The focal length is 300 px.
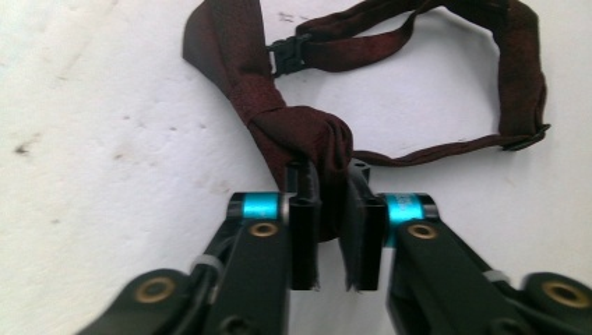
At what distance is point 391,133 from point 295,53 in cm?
5.7

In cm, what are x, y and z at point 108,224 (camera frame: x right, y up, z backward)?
(-8.2, -2.5, -13.2)

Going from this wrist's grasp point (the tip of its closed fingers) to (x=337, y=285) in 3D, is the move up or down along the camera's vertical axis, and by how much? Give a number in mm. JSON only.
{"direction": "down", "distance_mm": 38}

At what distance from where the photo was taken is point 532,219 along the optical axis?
0.12m

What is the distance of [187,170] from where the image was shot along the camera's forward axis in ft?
0.45

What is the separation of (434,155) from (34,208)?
0.588 ft

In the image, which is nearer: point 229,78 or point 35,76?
point 229,78

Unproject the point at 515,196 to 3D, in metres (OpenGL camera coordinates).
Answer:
(0.090, -0.012, -0.123)

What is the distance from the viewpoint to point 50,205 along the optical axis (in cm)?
13.6

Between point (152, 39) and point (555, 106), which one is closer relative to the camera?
point (555, 106)

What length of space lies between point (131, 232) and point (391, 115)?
0.413 ft

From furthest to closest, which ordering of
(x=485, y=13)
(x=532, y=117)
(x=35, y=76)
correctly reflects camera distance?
(x=35, y=76)
(x=485, y=13)
(x=532, y=117)

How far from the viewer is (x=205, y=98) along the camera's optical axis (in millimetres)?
148

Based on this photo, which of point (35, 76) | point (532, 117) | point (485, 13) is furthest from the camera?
point (35, 76)

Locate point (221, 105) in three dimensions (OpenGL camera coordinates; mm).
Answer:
(-36, 30, -146)

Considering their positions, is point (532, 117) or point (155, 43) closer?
point (532, 117)

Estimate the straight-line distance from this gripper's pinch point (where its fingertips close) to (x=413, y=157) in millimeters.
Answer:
44

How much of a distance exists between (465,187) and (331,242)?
0.06 m

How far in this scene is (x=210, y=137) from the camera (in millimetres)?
141

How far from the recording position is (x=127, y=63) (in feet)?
0.52

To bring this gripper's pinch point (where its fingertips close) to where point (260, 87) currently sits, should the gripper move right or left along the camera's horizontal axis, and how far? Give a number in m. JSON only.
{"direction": "left", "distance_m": 0.023}

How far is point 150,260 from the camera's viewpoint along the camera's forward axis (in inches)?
4.94

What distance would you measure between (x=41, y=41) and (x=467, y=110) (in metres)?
0.23

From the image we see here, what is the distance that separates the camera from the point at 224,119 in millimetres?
144

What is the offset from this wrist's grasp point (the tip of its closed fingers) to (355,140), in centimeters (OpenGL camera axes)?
(1.7, 2.0, -2.2)

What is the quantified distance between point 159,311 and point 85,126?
0.14 meters

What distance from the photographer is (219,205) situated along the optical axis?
0.13 m
